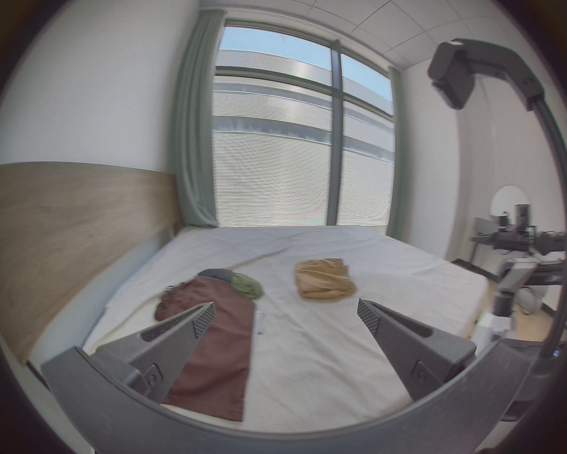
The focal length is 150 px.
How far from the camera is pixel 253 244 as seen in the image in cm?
100.1

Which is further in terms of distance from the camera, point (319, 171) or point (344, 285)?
point (319, 171)

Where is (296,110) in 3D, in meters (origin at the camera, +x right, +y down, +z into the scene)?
(0.148, -1.279, 1.413)

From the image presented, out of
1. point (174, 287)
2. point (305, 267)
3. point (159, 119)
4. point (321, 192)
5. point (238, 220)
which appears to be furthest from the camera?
point (321, 192)

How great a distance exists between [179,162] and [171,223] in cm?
50.2

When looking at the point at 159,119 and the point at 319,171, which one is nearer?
the point at 159,119

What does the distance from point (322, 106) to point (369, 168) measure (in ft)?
3.166

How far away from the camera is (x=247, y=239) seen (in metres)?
1.094

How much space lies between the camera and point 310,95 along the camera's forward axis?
141.8 centimetres

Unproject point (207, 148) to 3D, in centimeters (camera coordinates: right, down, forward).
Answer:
(-64.2, -67.2, 112.6)

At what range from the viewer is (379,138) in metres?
1.683

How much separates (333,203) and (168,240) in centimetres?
166.8

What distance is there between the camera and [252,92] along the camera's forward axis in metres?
1.238

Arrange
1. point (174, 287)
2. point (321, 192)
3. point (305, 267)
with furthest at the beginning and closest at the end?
point (321, 192) > point (305, 267) > point (174, 287)

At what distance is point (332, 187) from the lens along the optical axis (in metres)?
1.707

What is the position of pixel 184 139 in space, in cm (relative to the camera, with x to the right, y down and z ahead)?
(-80.2, -71.3, 100.1)

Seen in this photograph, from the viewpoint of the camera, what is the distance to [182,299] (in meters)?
0.363

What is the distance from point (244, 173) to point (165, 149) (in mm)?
729

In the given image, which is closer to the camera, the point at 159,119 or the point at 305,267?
the point at 305,267

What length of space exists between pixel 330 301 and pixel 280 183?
4.170 ft

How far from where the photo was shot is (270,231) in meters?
1.326

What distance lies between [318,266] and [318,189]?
1.251m

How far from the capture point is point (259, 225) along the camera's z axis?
158.0 centimetres
